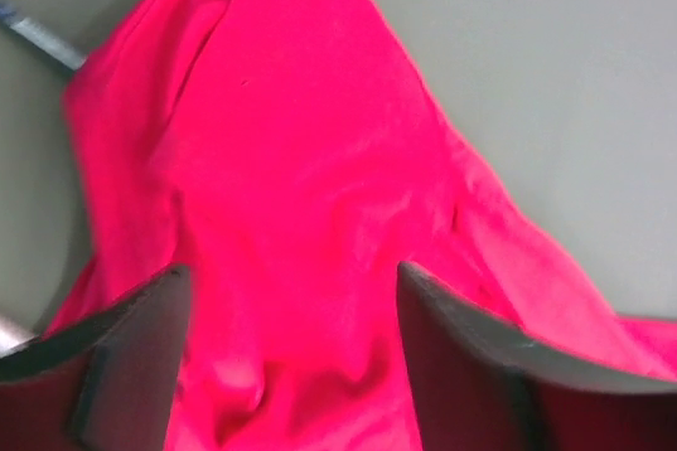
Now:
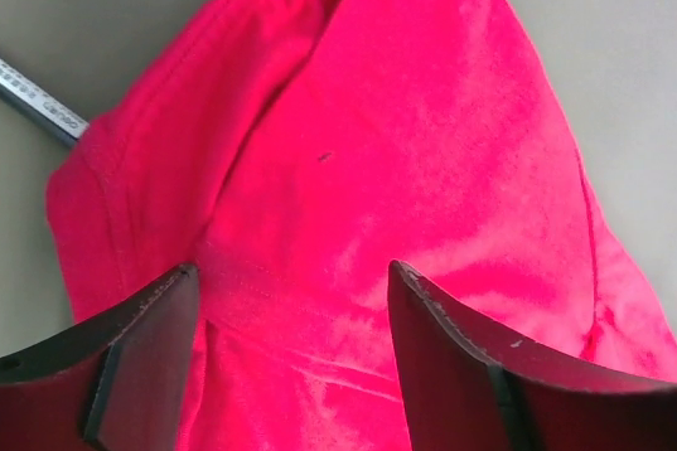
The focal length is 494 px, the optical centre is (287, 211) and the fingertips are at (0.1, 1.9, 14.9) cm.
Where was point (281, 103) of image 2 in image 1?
[211, 44]
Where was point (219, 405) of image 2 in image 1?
[189, 255]
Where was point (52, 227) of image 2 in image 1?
[66, 127]
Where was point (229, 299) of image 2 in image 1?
[190, 177]
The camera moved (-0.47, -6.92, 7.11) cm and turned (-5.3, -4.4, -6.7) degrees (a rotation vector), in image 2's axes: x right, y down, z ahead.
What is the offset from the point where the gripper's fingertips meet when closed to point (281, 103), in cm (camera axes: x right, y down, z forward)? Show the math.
In image 1: (211, 44)
Lens distortion: small
With the camera's turn undone = (211, 44) rotated by (5.3, 4.4, 6.7) degrees = (271, -13)
Shift in y = -13 - 103 = -116 px
Pixels from centre = -13 - 211 = -224 px
Depth = (focal length * move down - pixels from centre * move ahead) / shift = (494 * (-6.92) - (-224) * 7.11) / (-116) = (-3418.48 - (-1592.64)) / (-116) = -1825.84 / (-116) = 15.7 cm
Right of the camera = (x - centre x) * depth / focal length = (281 - 287) * 15.7 / 494 = -0.2 cm
Down from the camera = (y - centre y) * depth / focal length = (103 - 211) * 15.7 / 494 = -3.4 cm
From the fingertips = (right, down, depth) - fingertips = (-0.2, -3.4, 15.7) - (0.1, 1.9, 14.9) = (-0.3, -5.3, 0.8) cm
Between the fingers? no
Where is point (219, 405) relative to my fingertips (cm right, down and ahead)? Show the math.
In image 1: (189, 255)
Lens distortion: small
With the camera's turn undone = (189, 255) rotated by (5.3, 4.4, 6.7) degrees = (226, 200)
Shift in y = 200 - 405 = -205 px
Pixels from centre = 200 - 211 = -11 px
Depth = (focal length * move down - pixels from centre * move ahead) / shift = (494 * (-6.92) - (-11) * 7.11) / (-205) = (-3418.48 - (-78.21)) / (-205) = -3340.27 / (-205) = 16.3 cm
Right of the camera = (x - centre x) * depth / focal length = (219 - 287) * 16.3 / 494 = -2.2 cm
Down from the camera = (y - centre y) * depth / focal length = (405 - 211) * 16.3 / 494 = 6.4 cm
From the fingertips = (right, down, depth) - fingertips = (-2.2, 6.4, 16.3) - (0.1, 1.9, 14.9) = (-2.3, 4.5, 1.4) cm
Between the fingers? no
